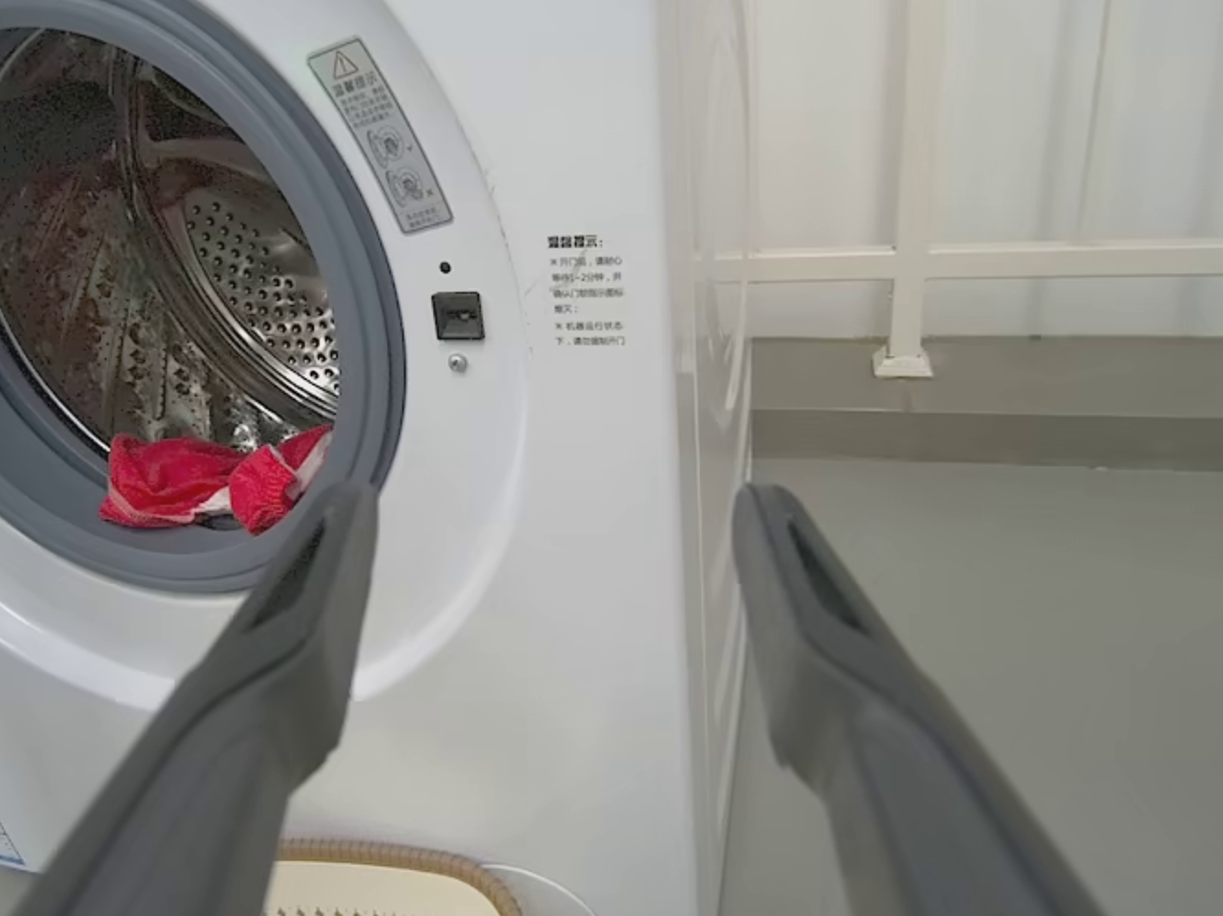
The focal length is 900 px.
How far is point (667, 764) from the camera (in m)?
0.465
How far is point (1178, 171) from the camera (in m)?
1.187
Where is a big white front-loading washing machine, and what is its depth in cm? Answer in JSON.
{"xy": [155, 35], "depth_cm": 38.7}
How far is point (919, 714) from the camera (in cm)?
7.4
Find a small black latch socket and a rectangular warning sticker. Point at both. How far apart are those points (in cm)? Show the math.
Small black latch socket: pixel (458, 311), depth ≈ 40.8 cm
Rectangular warning sticker: pixel (344, 67), depth ≈ 37.3 cm
Gap across the image ≈ 10.7 cm
Depth gap = 40.8 − 37.3 = 3.5 cm
Straight-line distance = √(gap across the image² + depth gap²) = √(10.7² + 3.5²) = 11.3 cm
